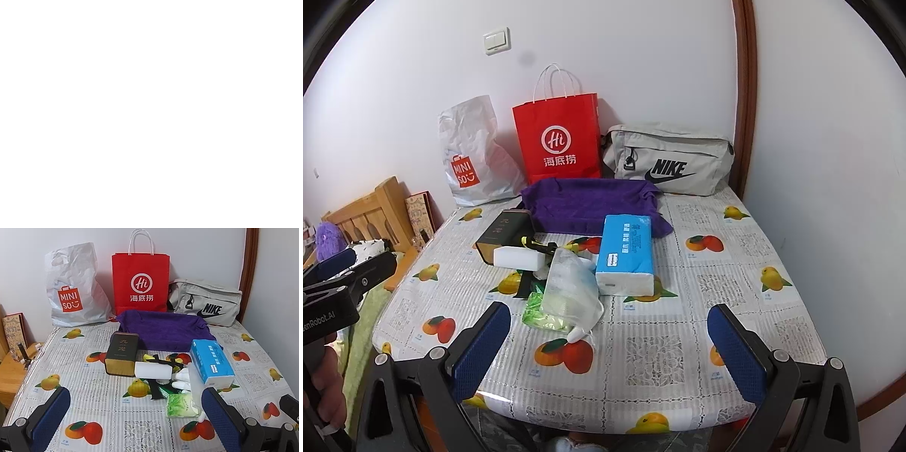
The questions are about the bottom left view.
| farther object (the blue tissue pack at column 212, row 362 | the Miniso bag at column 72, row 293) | Miniso bag |
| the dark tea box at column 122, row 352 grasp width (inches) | 3 |
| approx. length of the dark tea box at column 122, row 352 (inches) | 5 |
